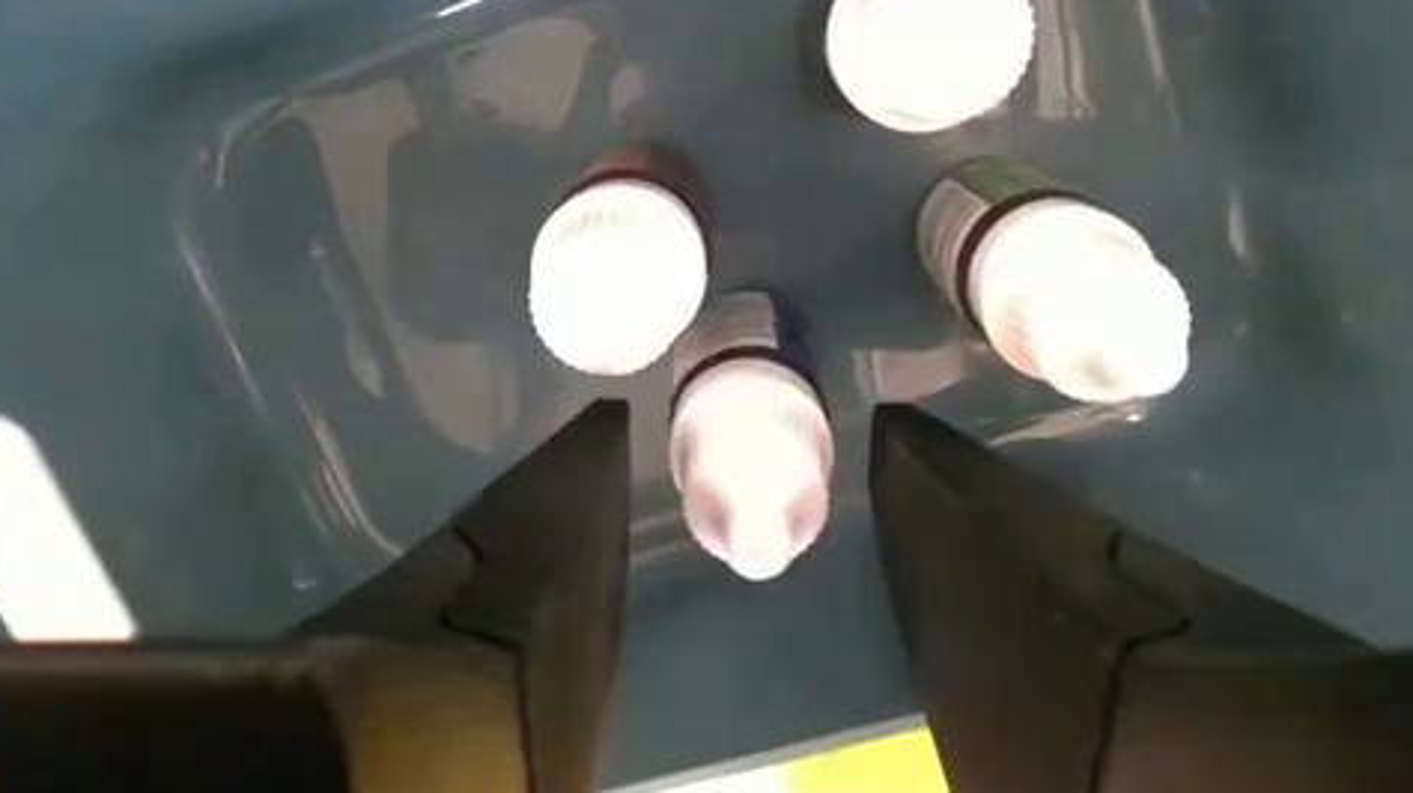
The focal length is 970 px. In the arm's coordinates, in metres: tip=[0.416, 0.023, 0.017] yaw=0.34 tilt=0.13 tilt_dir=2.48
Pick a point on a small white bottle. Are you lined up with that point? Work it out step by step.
Small white bottle: at (618, 260)
Going straight down, the gripper lands at: (764, 447)
Offset right in the picture ≈ -0.015 m
Offset up in the picture ≈ 0.024 m
Picture right, in the arm's axes = (cos(yaw), sin(yaw)) = (cos(0.34), sin(0.34)) = (0.943, 0.333)
Picture up, in the arm's axes = (-sin(yaw), cos(yaw)) = (-0.333, 0.943)
Move = offset right × picture right + offset up × picture up = -0.015 × (0.943, 0.333) + 0.024 × (-0.333, 0.943) = (-0.022, 0.018) m
New position = tip + move = (0.416, 0.023) + (-0.022, 0.018) = (0.394, 0.041) m
Length of the move = √((-0.022)² + 0.018²) = 0.028 m
Lined up (within 0.02 m)? 0.028 ≥ 0.02, so no
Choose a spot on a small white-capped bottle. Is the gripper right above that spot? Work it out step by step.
Small white-capped bottle: at (749, 436)
Going straight down, the gripper lands at: (764, 447)
Offset right in the picture ≈ -0.002 m
Offset up in the picture ≈ 0.007 m
Picture right, in the arm's axes = (cos(yaw), sin(yaw)) = (cos(0.34), sin(0.34)) = (0.943, 0.333)
Picture up, in the arm's axes = (-sin(yaw), cos(yaw)) = (-0.333, 0.943)
Move = offset right × picture right + offset up × picture up = -0.002 × (0.943, 0.333) + 0.007 × (-0.333, 0.943) = (-0.004, 0.006) m
New position = tip + move = (0.416, 0.023) + (-0.004, 0.006) = (0.412, 0.029) m
Length of the move = √((-0.004)² + 0.006²) = 0.007 m
Lined up (within 0.02 m)? 0.007 < 0.02, so yes
